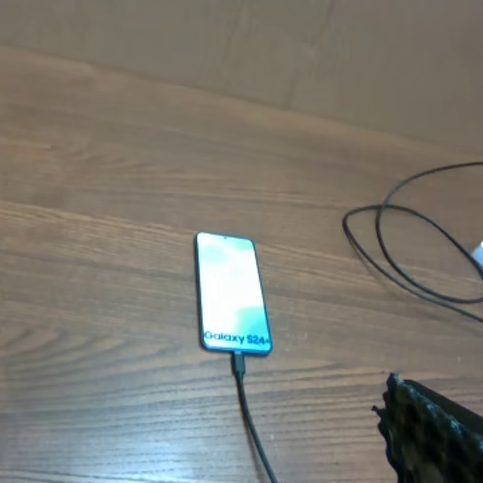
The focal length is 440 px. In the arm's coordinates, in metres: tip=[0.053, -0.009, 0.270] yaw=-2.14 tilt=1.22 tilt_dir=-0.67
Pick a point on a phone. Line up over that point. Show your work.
Phone: pixel (231, 306)
Where the gripper would land: below the picture
Error right in the picture: about 0.134 m
Error up in the picture: about 0.230 m
Picture right, in the arm's axes = (cos(yaw), sin(yaw)) = (cos(-2.14), sin(-2.14)) = (-0.539, -0.842)
Picture up, in the arm's axes = (-sin(yaw), cos(yaw)) = (0.842, -0.539)
Move = error right * picture right + error up * picture up = 0.134 * (-0.539, -0.842) + 0.230 * (0.842, -0.539) = (0.121, -0.237) m
New position = tip + move = (0.053, -0.009) + (0.121, -0.237) = (0.174, -0.246) m
Length of the move = sqrt(0.121^2 + (-0.237)^2) = 0.266 m
Lined up to begin with (within 0.02 m)? 0.266 >= 0.02, so no
